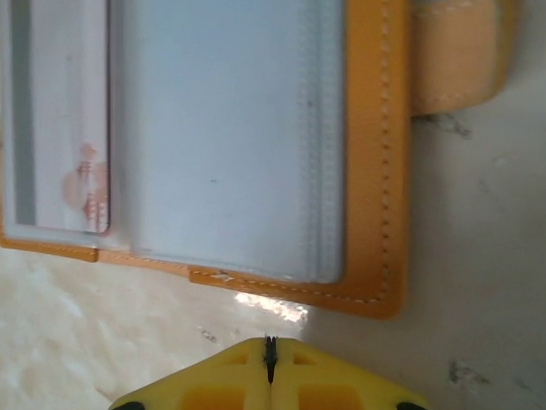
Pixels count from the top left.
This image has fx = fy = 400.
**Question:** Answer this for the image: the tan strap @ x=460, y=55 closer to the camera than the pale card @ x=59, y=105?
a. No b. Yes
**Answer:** b. Yes

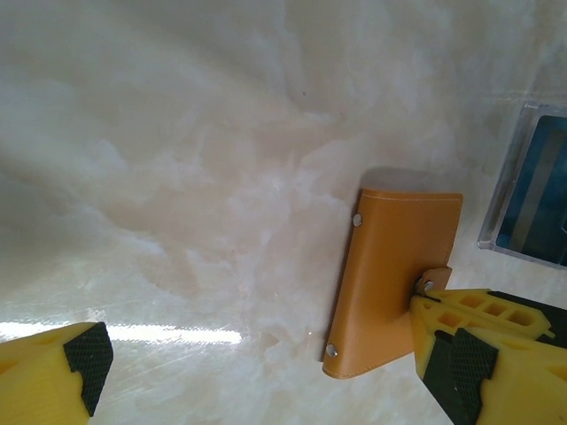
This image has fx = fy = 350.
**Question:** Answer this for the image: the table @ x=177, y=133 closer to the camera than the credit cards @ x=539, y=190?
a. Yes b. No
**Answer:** a. Yes

